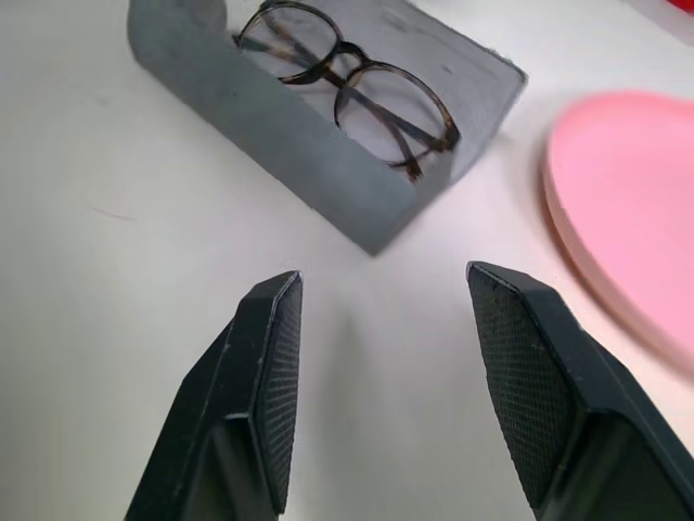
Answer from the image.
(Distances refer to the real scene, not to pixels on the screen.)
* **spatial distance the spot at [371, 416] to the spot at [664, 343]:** 12.6 centimetres
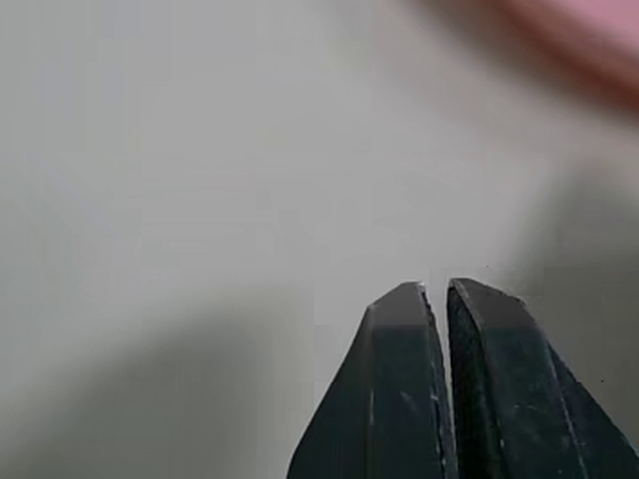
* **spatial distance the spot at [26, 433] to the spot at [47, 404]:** 0.6 centimetres
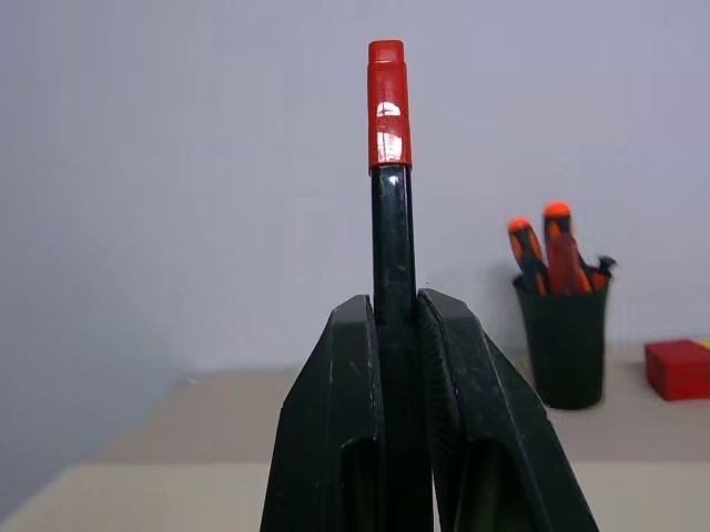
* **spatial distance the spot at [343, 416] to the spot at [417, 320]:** 3.8 centimetres
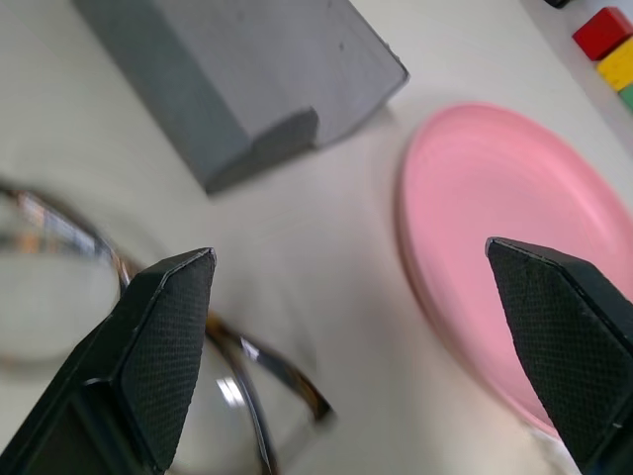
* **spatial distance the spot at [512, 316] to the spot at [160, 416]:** 7.9 centimetres
